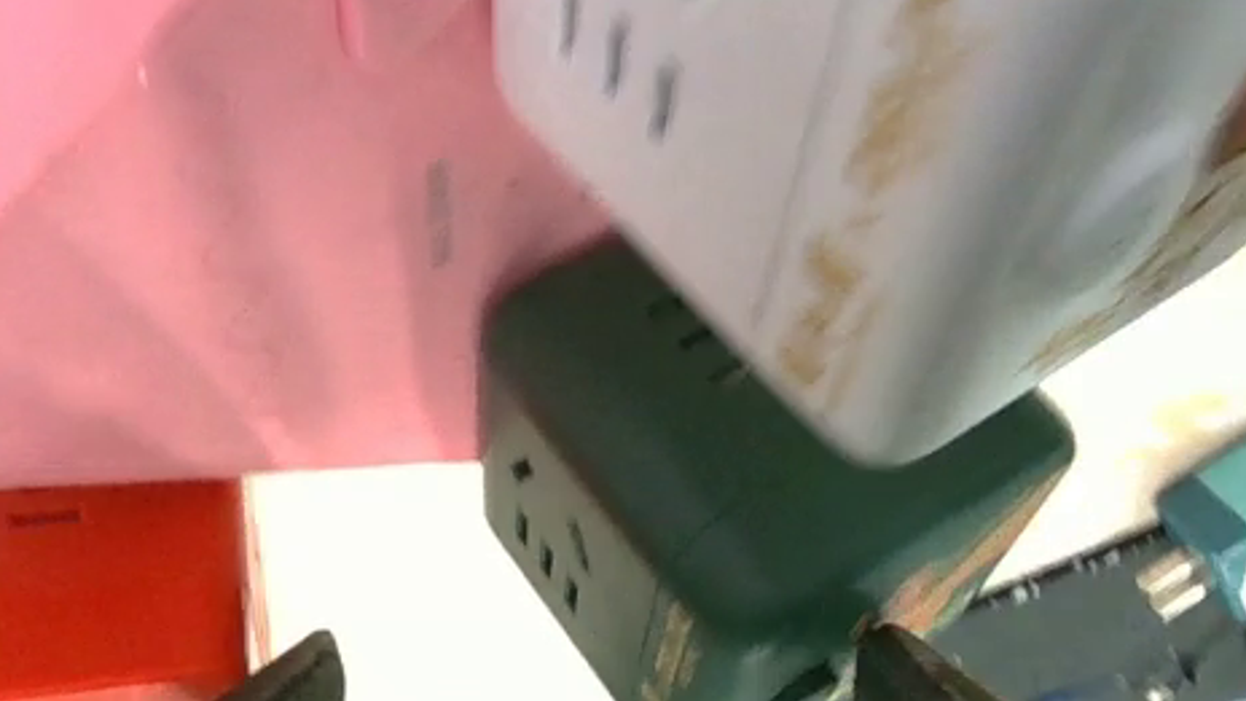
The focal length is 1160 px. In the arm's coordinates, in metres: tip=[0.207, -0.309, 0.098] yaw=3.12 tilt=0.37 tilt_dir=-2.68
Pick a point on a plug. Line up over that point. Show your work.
Plug: pixel (718, 549)
Spot straight below the gripper: (607, 653)
Gap right in the image ≈ 0.011 m
Gap up in the image ≈ 0.022 m
Image right, in the arm's axes = (cos(yaw), sin(yaw)) = (cos(3.12), sin(3.12)) = (-1.000, 0.022)
Image up, in the arm's axes = (-sin(yaw), cos(yaw)) = (-0.022, -1.000)
Move = gap right · image right + gap up · image up = 0.011 · (-1.000, 0.022) + 0.022 · (-0.022, -1.000) = (-0.011, -0.022) m
New position = tip + move = (0.207, -0.309) + (-0.011, -0.022) = (0.196, -0.331) m
Length of the move = √((-0.011)² + (-0.022)²) = 0.025 m
Lined up before moving (within 0.02 m)? 0.025 ≥ 0.02, so no
